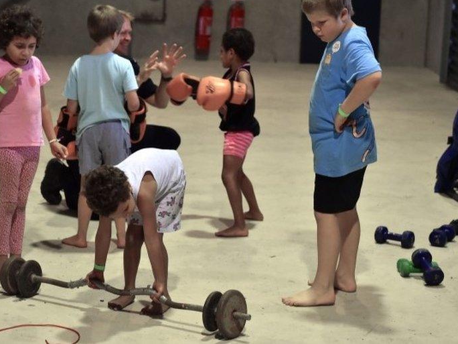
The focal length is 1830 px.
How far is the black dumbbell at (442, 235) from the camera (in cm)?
972.0
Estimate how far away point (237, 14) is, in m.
24.032
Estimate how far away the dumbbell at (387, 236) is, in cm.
974.9
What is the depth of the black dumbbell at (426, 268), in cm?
860.1
